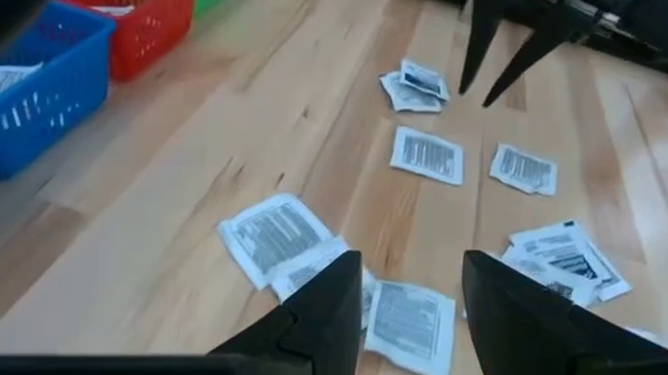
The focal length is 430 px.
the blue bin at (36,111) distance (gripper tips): 24.3 cm
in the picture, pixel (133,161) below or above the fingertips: above
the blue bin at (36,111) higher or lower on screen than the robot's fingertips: higher
